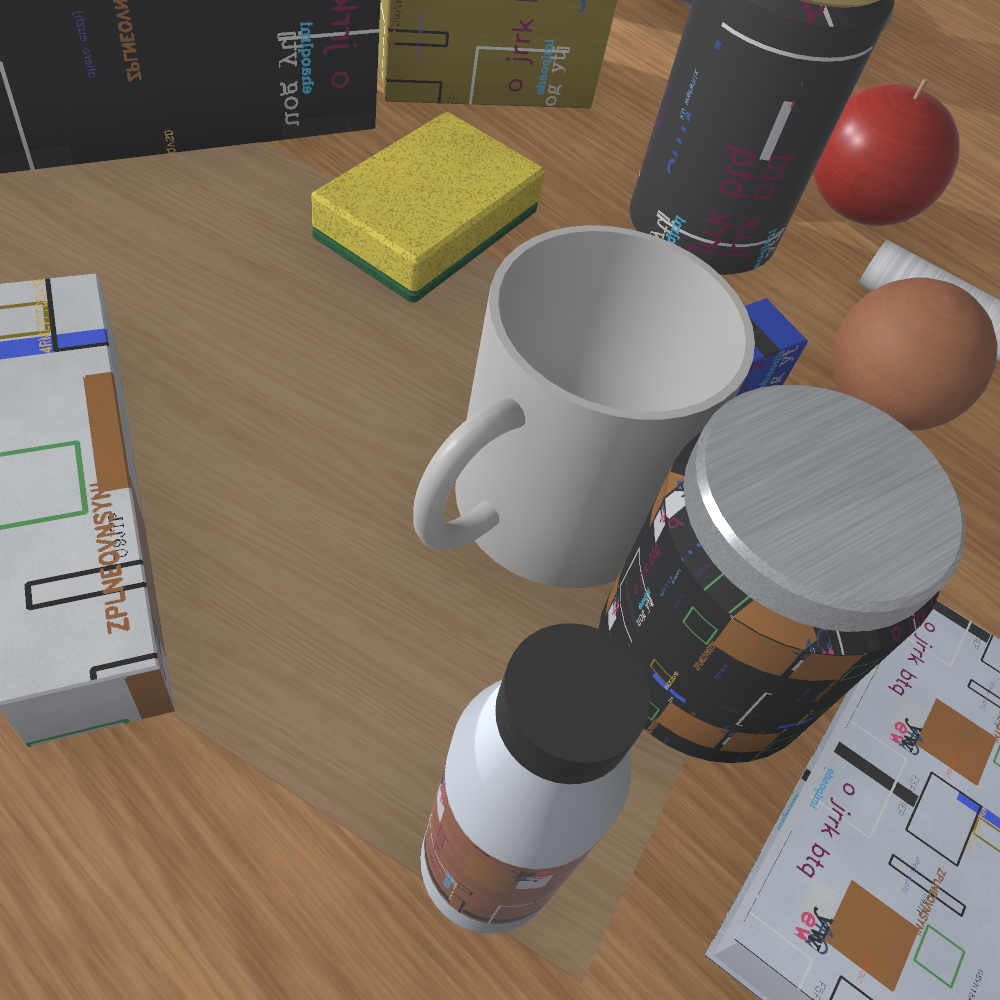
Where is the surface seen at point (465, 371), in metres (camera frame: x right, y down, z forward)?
(-0.015, -0.057, 0.414)

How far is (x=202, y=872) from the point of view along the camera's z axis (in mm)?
283

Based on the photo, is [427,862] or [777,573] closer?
[777,573]

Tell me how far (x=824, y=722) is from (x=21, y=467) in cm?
29.5

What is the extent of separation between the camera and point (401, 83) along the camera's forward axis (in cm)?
51.4

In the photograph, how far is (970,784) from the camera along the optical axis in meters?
0.31

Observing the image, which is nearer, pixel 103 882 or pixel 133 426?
pixel 103 882

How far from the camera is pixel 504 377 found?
291 mm

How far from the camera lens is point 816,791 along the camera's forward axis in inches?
11.68

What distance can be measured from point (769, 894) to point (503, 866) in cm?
10.0

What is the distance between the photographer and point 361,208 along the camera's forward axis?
0.43 m

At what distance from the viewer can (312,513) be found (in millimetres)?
360

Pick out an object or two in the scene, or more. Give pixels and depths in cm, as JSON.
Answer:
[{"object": "ball", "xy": [916, 351], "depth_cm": 38.3}, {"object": "sponge", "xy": [426, 205], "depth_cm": 43.4}]

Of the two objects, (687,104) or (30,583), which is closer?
(30,583)

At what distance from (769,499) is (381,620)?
0.494 ft

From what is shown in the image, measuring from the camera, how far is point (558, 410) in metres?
0.28

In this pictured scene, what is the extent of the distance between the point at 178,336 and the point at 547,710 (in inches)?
11.20

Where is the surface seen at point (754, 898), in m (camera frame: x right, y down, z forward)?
(0.078, 0.122, 0.287)
